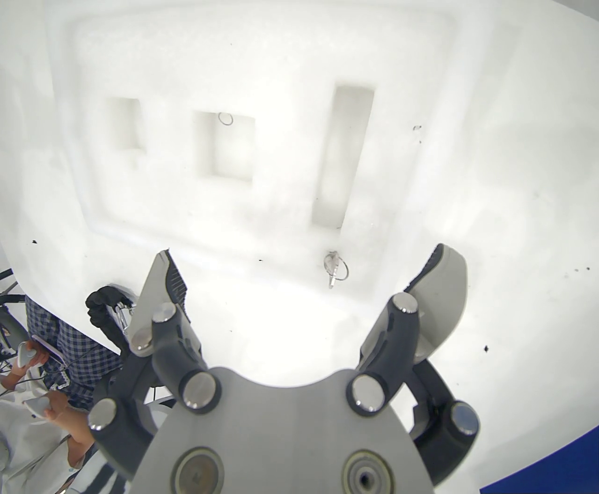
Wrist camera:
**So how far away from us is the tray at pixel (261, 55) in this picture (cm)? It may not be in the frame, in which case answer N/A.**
13.3

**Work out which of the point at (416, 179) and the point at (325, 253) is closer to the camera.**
point at (416, 179)

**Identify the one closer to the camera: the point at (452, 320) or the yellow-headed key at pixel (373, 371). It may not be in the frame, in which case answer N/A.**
N/A

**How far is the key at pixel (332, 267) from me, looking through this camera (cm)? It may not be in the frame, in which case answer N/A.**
17.6

